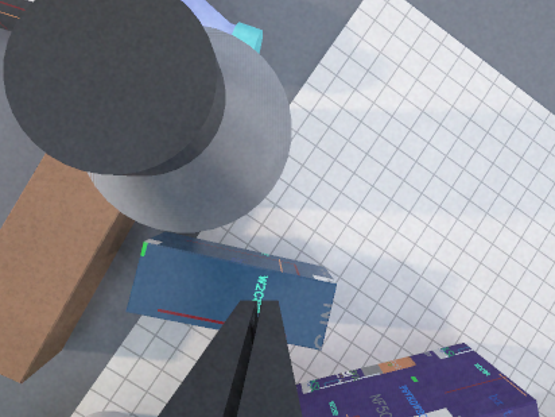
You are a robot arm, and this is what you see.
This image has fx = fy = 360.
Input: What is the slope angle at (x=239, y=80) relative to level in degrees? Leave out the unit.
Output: 63
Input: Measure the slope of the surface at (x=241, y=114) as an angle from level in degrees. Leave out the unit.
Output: 63
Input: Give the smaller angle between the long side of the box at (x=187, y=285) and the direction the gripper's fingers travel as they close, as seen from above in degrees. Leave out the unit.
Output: 14
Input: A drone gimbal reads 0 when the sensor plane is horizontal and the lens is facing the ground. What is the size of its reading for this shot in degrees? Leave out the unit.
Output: 5
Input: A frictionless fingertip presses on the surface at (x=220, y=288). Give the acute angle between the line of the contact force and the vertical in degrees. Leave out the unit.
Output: 0
